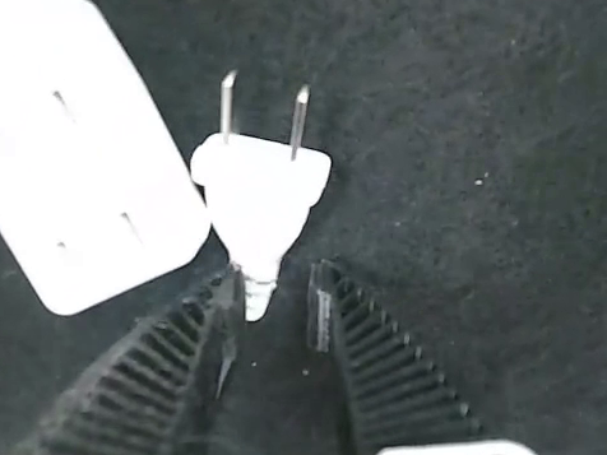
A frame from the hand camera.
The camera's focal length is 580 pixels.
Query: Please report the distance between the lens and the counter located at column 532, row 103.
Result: 112 millimeters
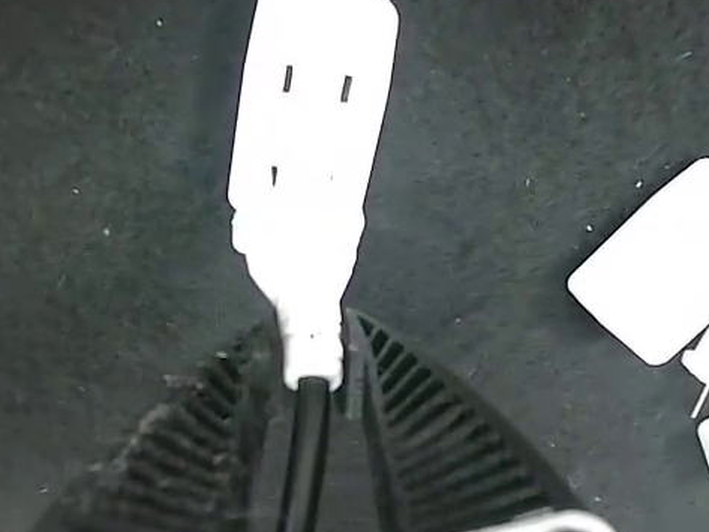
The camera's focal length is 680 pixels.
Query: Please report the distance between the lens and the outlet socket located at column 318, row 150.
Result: 141 millimeters
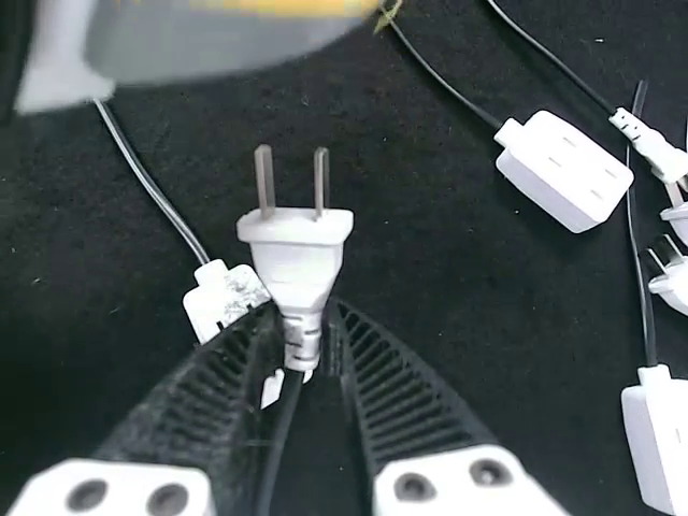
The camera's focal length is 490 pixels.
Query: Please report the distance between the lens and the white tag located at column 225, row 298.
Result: 178 millimeters
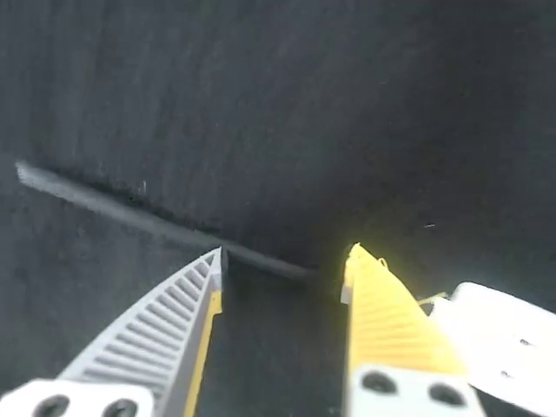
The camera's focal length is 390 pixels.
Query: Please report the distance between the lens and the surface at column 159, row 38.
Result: 109 millimeters
